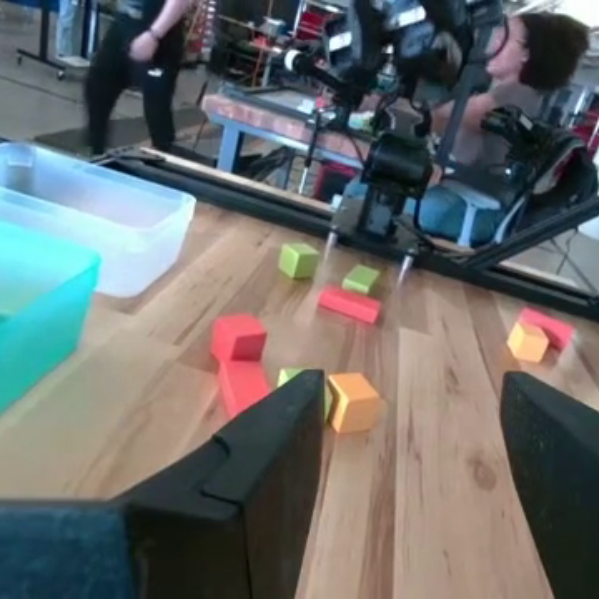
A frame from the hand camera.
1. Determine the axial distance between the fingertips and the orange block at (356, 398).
22.8 cm ahead.
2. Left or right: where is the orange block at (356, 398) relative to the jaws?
I'd say left.
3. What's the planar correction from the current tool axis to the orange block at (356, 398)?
Go 2.2 cm to the left and 13.1 cm down.
